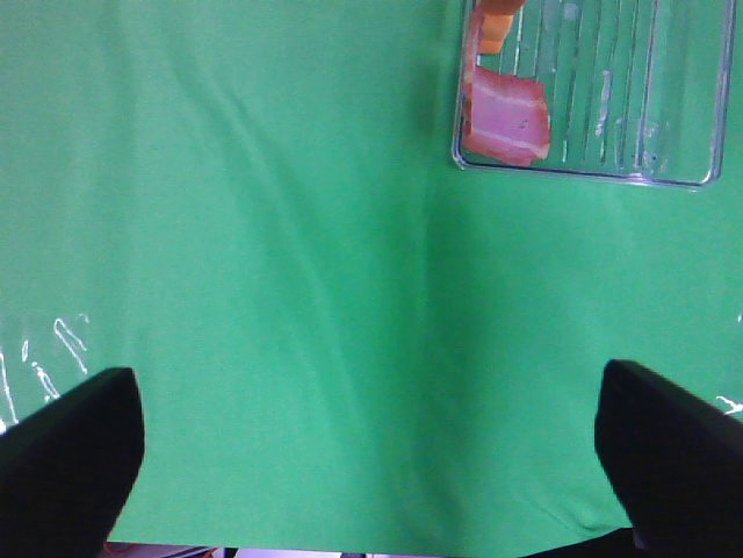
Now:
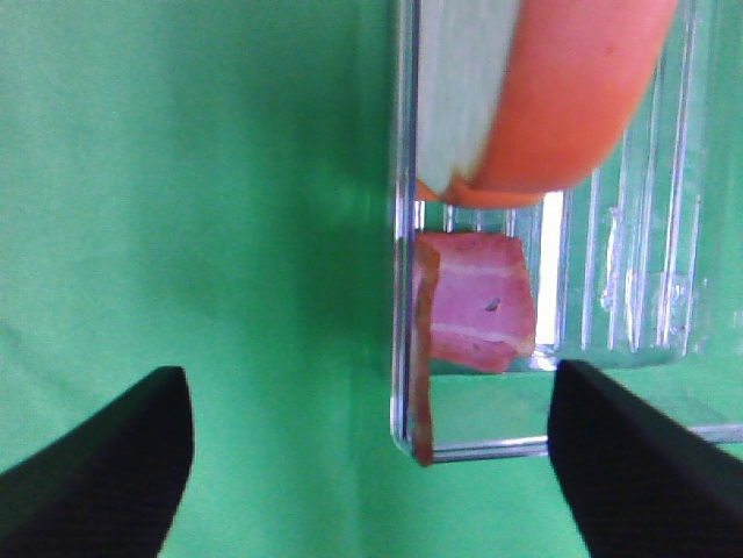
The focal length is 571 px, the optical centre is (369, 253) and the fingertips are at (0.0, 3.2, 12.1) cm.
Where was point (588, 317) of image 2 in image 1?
[585, 142]
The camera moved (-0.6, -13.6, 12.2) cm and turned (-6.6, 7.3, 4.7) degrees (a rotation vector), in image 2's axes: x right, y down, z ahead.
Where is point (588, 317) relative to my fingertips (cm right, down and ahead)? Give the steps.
In image 1: (585, 142)
Lens distortion: small
Corrected for the turn = (585, 142) rotated by (6.6, -7.3, -4.7) degrees = (498, 63)
Parallax in y = 63 − 317 = -254 px
Pixels from centre = 63 − 253 = -190 px
Depth = (focal length × move down − pixels from centre × move ahead) / parallax = (571 × (-13.6) − (-190) × 12.2) / (-254) = (-7765.6 − (-2318)) / (-254) = -5447.6 / (-254) = 21.4 cm
Right of the camera = (x − centre x) × depth / focal length = (588 − 369) × 21.4 / 571 = 8.2 cm
Down from the camera = (y − centre y) × depth / focal length = (317 − 253) × 21.4 / 571 = 2.4 cm
Offset = (right, down, depth) − fingertips = (8.2, 2.4, 21.4) − (0.0, 3.2, 12.1) = (8.2, -0.8, 9.3) cm
Would closing now pinch that exact spot? no
